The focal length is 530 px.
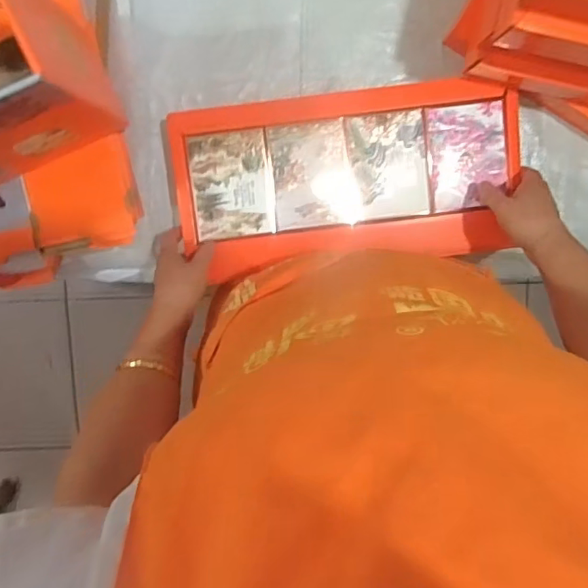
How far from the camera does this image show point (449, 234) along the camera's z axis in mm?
659

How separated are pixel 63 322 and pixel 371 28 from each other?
108.7 cm

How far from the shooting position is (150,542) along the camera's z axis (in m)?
0.222

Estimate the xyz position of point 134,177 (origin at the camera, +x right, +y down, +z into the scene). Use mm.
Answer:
(-206, -150, 678)

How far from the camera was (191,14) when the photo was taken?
662mm

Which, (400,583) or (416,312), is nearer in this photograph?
(400,583)

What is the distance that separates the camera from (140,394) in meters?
0.485

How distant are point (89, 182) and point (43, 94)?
0.727 ft

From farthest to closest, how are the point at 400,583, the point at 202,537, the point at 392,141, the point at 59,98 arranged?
1. the point at 392,141
2. the point at 59,98
3. the point at 202,537
4. the point at 400,583

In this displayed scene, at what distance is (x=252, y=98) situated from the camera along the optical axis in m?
0.680

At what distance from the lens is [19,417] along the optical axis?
1642 mm

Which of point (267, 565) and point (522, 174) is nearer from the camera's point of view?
point (267, 565)

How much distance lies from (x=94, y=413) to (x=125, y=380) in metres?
0.041

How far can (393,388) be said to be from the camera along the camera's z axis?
0.774 feet

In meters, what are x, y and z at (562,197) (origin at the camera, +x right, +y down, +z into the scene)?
(0.360, -0.130, 0.709)

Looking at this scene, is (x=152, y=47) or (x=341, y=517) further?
(x=152, y=47)

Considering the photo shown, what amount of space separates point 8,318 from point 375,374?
1563mm

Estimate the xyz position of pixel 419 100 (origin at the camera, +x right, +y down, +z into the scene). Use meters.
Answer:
(0.158, -0.244, 0.662)

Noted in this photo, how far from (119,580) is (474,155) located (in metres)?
0.593

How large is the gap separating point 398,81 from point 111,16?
36.9 cm

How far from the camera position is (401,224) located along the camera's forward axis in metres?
0.673

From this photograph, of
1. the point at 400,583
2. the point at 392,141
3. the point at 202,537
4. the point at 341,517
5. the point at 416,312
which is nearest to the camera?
the point at 400,583

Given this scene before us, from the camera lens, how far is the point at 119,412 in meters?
0.466
